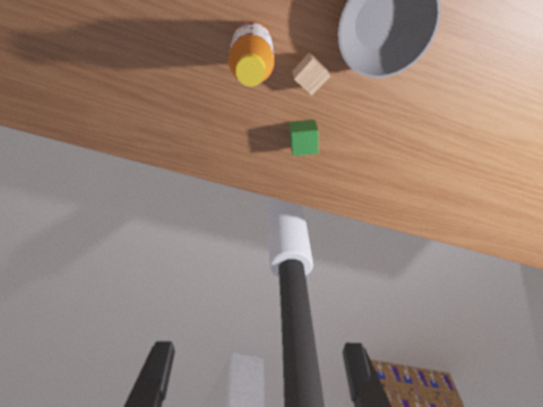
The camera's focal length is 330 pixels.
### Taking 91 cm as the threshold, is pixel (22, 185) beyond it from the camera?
Yep.

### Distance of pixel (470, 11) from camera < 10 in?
Nope.

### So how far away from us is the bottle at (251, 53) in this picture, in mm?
~350 mm.

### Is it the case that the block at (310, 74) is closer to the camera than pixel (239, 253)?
Yep.

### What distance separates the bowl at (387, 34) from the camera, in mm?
~446 mm.

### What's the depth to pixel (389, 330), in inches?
~101.4 in.

